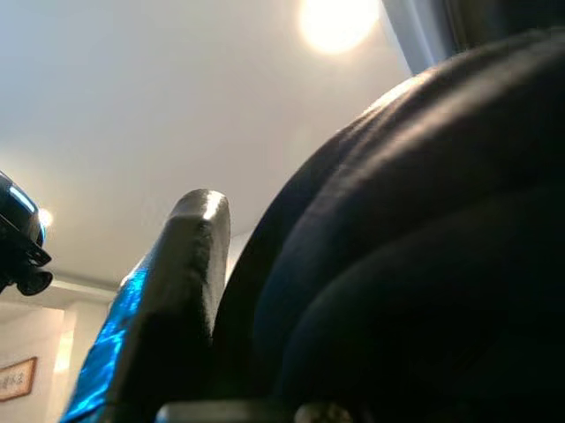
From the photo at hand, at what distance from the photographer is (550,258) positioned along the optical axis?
0.189 feet

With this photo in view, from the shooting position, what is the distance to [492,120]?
0.063 m

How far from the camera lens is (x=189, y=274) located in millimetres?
60

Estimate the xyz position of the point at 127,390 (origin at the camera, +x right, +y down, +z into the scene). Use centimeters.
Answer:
(-2.5, 3.0, 5.8)

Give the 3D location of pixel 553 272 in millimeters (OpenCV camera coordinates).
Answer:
(44, 11, 57)

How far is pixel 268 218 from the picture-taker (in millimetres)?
68

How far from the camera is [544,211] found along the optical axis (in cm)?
5.8

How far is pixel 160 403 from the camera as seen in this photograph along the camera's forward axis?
2.41 inches

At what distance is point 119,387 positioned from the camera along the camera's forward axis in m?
0.058

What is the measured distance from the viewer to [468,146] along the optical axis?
0.205ft

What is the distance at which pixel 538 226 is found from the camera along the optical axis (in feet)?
0.192

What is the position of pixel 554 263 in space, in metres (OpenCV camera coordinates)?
(0.044, 0.009, 0.057)
